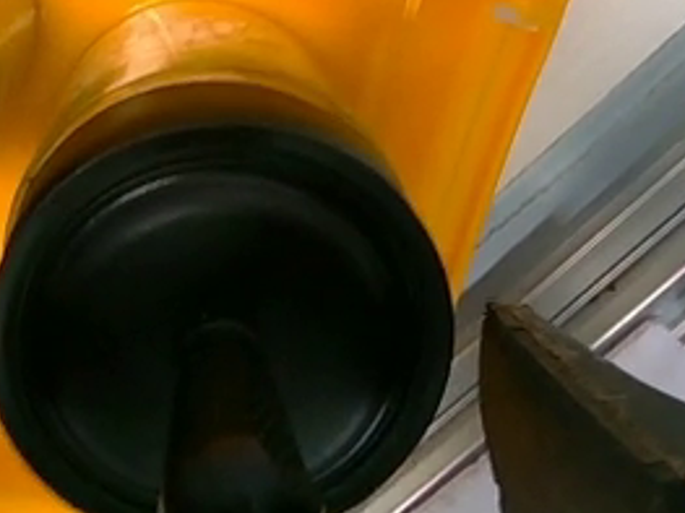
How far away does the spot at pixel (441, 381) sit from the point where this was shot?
13.8 centimetres from the camera.
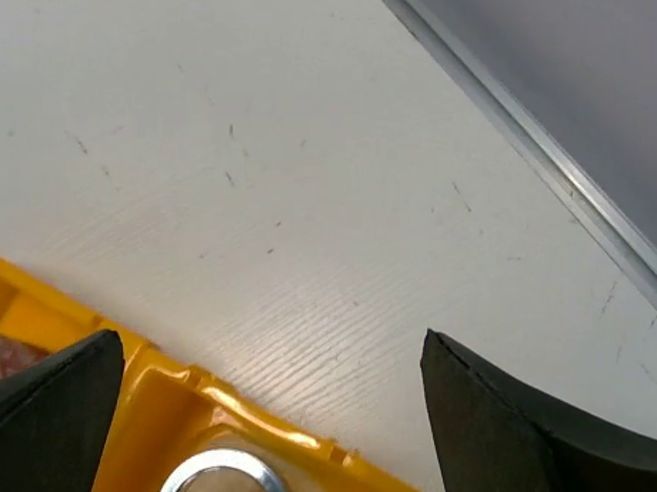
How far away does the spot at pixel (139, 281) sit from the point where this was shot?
40.9 centimetres from the camera.
